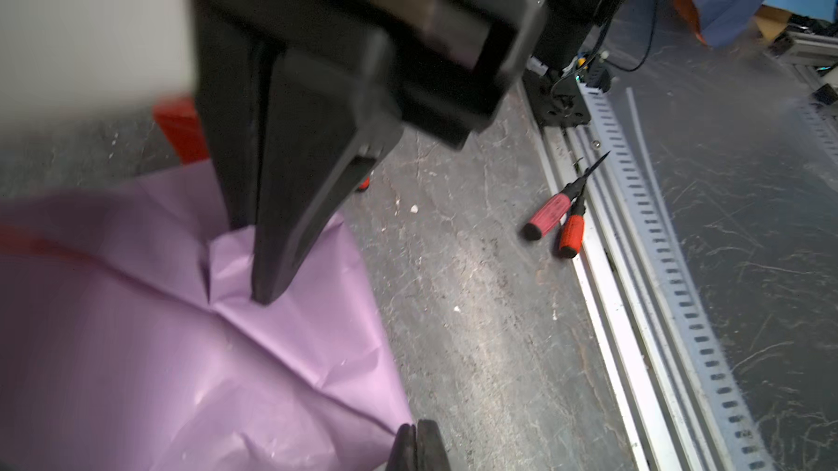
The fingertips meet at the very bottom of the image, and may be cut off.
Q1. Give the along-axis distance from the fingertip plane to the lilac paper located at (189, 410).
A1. 5 millimeters.

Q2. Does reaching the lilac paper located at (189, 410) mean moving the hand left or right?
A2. Left.

